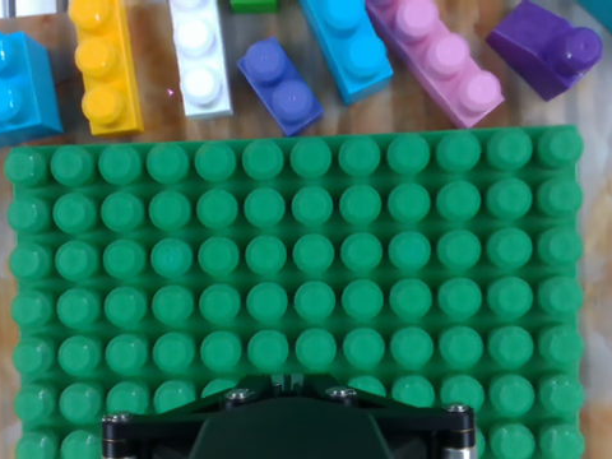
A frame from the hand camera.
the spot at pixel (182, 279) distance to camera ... 39.1 cm
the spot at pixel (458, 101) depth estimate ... 39.3 cm
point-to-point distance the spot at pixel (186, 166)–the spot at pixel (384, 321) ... 16.9 cm
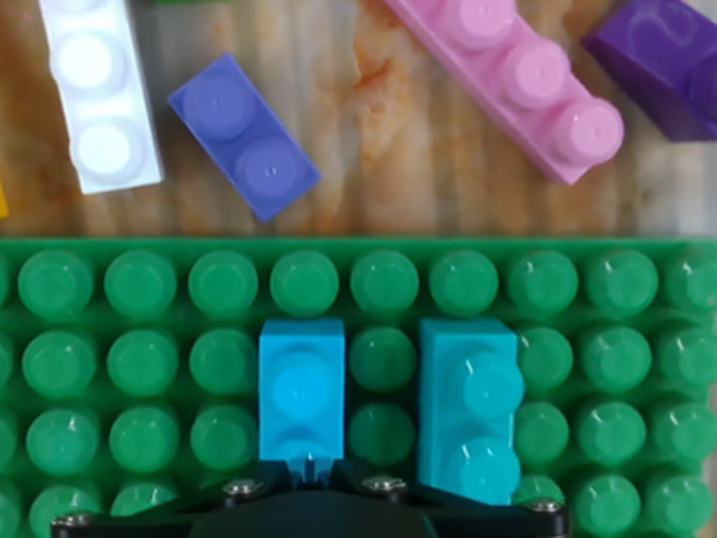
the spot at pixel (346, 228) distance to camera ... 35.1 cm
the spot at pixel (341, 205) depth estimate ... 34.9 cm
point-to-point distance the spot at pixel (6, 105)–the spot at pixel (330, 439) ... 19.0 cm
